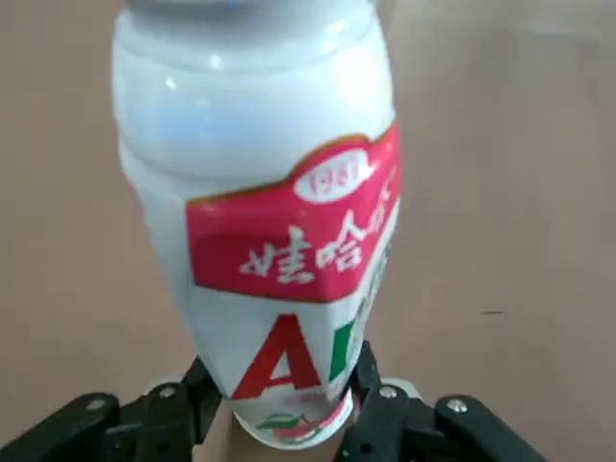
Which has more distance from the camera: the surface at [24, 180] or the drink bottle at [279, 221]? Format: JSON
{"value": "surface at [24, 180]"}
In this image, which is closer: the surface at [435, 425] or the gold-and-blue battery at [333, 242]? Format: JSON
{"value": null}
